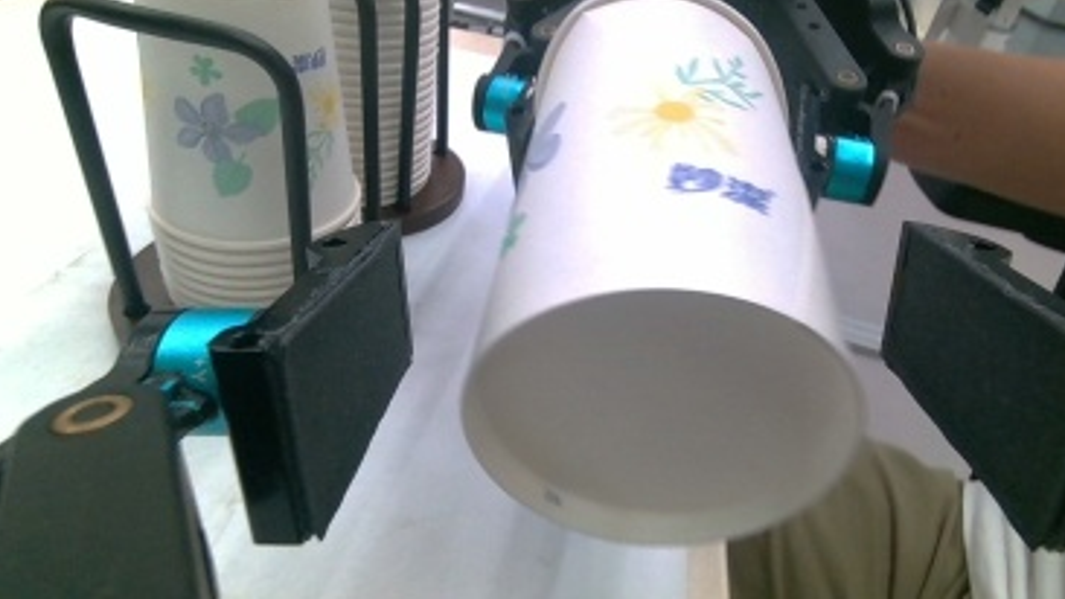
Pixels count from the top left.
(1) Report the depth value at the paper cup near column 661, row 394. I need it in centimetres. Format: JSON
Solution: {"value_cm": 8.3}
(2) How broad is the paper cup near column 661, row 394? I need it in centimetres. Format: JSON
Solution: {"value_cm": 4.9}
